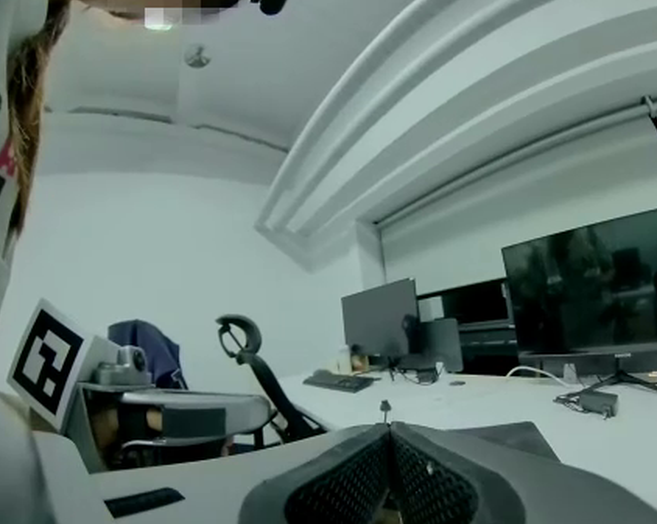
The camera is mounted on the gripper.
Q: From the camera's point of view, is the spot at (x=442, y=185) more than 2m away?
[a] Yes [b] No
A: b
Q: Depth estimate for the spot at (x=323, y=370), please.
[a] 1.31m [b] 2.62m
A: a
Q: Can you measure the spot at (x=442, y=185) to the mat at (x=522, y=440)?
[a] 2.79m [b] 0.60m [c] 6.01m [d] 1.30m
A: d
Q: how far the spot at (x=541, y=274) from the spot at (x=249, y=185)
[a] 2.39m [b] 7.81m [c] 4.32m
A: a
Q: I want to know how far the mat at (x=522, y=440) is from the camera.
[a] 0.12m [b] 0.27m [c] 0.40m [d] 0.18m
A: b
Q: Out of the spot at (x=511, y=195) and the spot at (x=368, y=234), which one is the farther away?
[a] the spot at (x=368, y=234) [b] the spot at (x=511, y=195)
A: a
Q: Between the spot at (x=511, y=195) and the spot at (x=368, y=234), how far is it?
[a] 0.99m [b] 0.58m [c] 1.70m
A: a
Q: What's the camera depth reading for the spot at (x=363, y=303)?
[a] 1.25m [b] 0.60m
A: a
